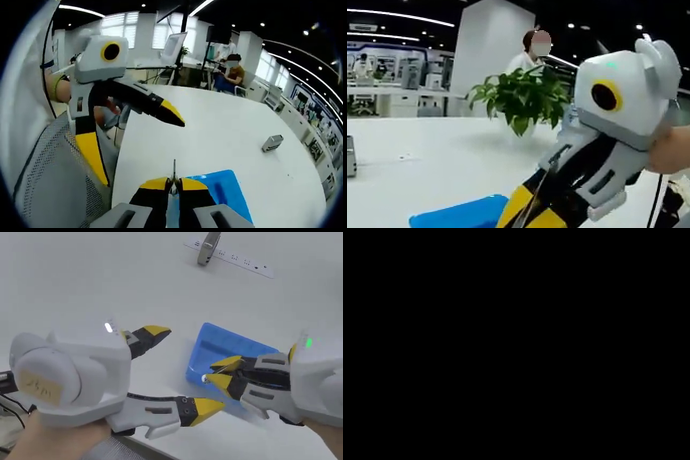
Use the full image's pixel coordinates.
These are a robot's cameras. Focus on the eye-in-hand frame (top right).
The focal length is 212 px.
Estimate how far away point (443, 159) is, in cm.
60.0
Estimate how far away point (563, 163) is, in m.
0.164
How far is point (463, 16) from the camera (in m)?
3.416
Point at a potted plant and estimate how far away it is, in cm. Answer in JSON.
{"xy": [516, 98], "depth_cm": 75.0}
